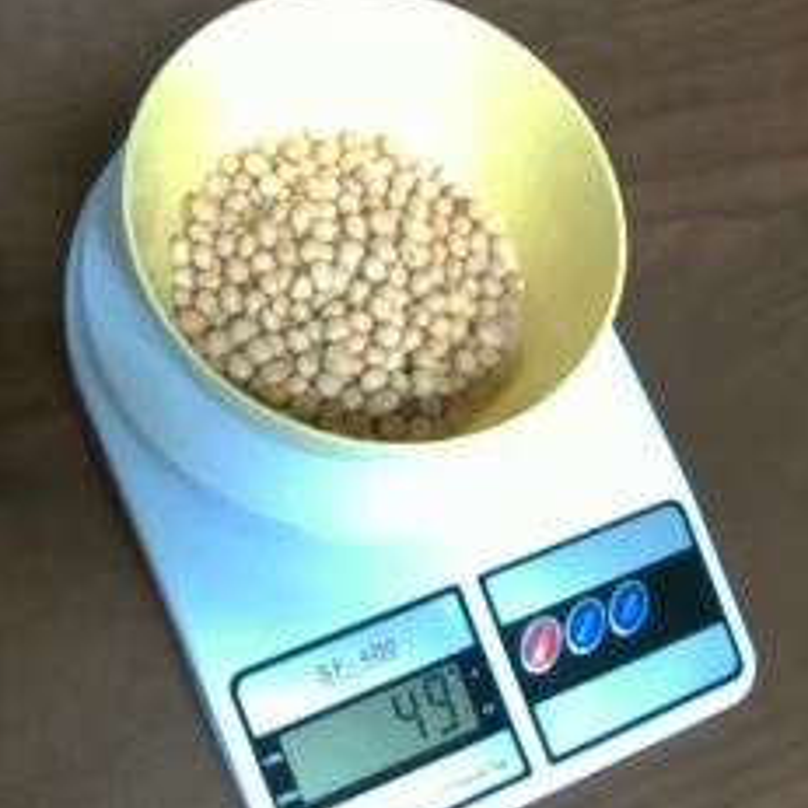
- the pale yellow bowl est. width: 11.8 centimeters
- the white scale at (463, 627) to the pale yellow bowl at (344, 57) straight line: 15.1 centimeters
